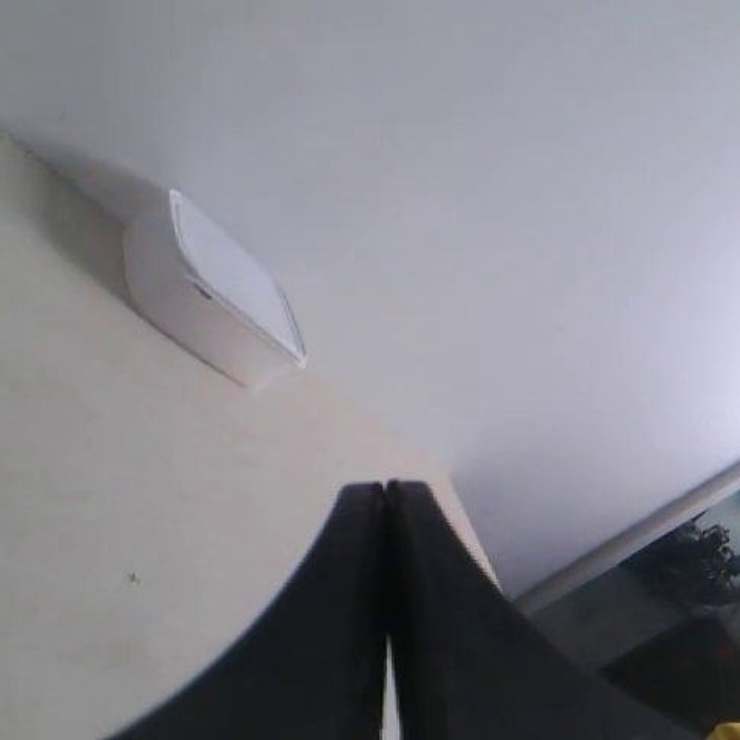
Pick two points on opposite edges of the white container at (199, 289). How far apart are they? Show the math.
Physical size ~ 19.5 cm
Edge pixels: (130, 224), (286, 368)
Size in the image = sqrt((286 - 130)**2 + (368 - 224)**2) = 212 px
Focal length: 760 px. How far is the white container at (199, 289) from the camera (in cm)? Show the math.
Depth = focal length * physical size / size in the image = 760 * 19.5 / 212 = 69.9 cm
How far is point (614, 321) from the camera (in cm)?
101.4
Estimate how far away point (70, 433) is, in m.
0.469
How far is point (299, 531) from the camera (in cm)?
64.9
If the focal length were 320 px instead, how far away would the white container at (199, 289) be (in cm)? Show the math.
Depth = focal length * physical size / size in the image = 320 * 19.5 / 212 = 29.4 cm
